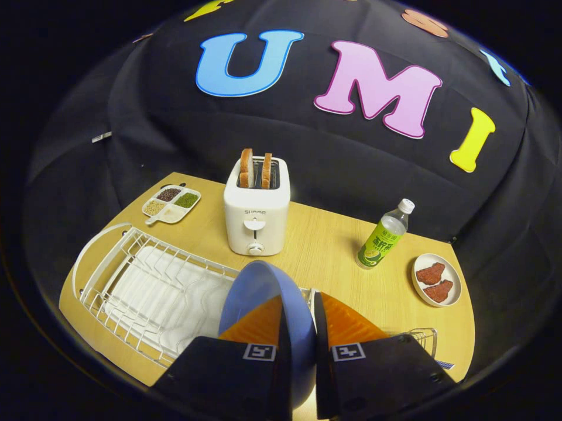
Taking depth into account, the toaster at [256, 213] and the dish rack at [154, 280] are 27 cm apart.
Taking depth into account, the spot at [266, 320] and the spot at [248, 100] are 55 cm apart.
Taking depth into account, the spot at [429, 144] and the spot at [458, 238] are 64 cm apart.
Taking depth into account, the spot at [459, 162] and the spot at [427, 230] are 37 cm apart.
The range from the camera to the spot at [248, 100] is 44 cm.
From the lens, the spot at [266, 320] is about 10 cm away.
